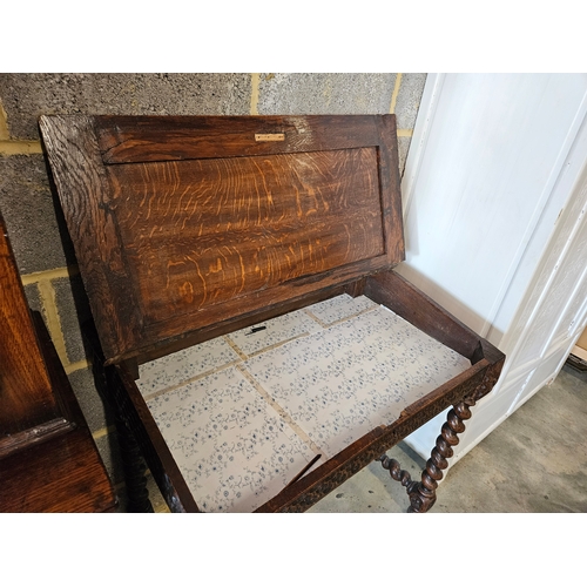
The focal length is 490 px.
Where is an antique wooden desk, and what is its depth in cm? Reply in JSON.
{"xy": [258, 305], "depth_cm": 110.7}
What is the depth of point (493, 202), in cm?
137.3
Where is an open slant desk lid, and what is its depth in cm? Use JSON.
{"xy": [220, 214], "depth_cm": 103.0}
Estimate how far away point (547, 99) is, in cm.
119.7
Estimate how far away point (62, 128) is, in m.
0.850
